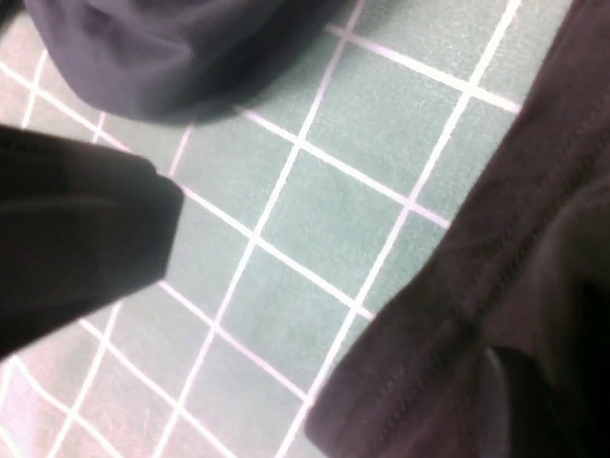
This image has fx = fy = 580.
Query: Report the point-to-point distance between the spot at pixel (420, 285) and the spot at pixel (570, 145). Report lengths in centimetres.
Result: 5.6
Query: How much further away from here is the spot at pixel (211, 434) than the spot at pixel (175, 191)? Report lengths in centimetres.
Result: 11.7
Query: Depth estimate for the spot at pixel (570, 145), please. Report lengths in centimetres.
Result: 15.2
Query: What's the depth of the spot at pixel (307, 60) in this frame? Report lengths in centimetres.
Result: 20.2
